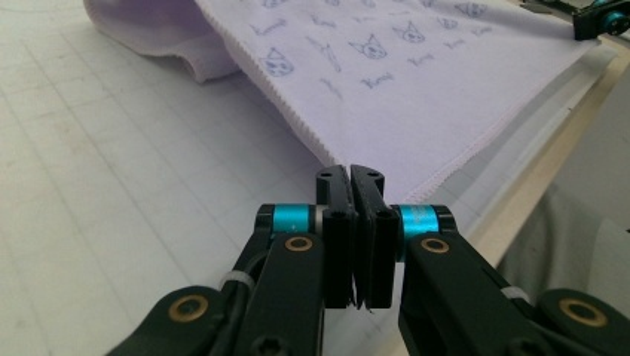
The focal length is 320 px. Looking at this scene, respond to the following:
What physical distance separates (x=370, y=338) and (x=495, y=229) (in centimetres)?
8.5

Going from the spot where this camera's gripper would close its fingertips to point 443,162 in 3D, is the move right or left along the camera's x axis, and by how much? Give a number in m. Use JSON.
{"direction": "right", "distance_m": 0.057}

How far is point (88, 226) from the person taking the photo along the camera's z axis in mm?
119

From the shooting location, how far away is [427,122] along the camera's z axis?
191 mm

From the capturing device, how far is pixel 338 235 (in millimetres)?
76

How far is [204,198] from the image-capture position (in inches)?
5.36

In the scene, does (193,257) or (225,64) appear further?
(225,64)

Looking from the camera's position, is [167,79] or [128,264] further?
[167,79]

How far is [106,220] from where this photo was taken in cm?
12.2

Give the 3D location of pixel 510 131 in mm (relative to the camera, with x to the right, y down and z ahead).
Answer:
(127, -30, 208)

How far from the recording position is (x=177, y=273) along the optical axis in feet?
0.372

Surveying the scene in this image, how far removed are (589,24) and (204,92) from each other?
33.7 cm

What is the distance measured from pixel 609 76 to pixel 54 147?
16.69 inches

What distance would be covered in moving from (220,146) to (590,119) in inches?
10.38

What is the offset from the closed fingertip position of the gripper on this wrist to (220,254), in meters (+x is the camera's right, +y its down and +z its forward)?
(-0.045, 0.021, 0.008)

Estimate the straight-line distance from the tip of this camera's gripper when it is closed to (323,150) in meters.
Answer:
0.029

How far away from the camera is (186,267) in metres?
0.115

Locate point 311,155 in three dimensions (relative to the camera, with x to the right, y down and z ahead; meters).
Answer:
(-0.002, -0.012, 0.164)

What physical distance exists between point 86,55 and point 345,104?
6.04 inches

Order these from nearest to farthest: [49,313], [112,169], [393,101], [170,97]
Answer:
[49,313], [112,169], [170,97], [393,101]

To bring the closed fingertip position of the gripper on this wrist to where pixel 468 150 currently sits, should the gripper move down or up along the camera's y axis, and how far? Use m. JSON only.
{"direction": "up", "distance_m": 0.023}

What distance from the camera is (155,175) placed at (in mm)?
139

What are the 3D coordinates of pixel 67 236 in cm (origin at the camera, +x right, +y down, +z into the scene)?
(-8.9, 2.1, 11.5)

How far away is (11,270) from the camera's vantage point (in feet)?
0.344

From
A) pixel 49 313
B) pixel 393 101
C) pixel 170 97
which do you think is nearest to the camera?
pixel 49 313

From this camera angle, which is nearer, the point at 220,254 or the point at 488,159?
the point at 220,254

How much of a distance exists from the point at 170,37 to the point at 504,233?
0.218m
